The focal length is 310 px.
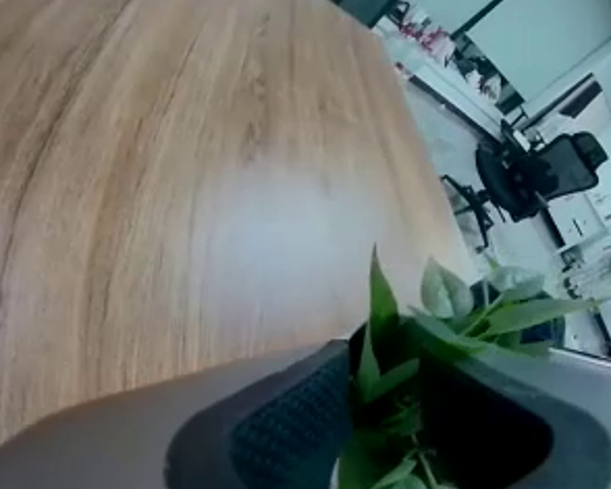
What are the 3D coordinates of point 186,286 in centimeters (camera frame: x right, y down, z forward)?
(-8.7, 3.1, 23.5)

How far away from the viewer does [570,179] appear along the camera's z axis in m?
1.826

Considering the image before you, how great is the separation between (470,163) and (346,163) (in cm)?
338.5

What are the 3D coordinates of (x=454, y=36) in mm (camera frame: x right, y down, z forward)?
(1658, -2449, 2879)

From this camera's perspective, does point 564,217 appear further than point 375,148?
Yes

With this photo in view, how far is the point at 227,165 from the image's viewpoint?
0.299 metres

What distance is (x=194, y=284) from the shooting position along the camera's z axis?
23.8 cm

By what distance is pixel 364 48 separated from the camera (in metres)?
0.650

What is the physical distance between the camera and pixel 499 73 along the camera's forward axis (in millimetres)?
3307

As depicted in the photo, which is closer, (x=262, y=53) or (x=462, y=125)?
(x=262, y=53)

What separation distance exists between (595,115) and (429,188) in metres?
5.248

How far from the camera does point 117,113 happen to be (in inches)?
10.05

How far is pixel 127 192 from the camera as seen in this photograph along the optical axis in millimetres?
237

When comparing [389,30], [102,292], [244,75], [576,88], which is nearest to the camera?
[102,292]

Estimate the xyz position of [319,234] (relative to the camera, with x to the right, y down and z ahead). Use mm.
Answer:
(13, -10, 325)

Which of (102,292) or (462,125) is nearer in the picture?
(102,292)

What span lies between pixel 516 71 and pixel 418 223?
4.538 m

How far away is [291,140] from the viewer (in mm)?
366

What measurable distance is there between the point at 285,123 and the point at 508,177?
2417 millimetres

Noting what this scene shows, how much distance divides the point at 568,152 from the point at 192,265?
2.731 metres

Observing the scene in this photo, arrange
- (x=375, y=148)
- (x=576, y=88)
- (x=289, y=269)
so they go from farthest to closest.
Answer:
(x=576, y=88) → (x=375, y=148) → (x=289, y=269)

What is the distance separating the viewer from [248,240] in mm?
279

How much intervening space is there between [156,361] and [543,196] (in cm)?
270.6
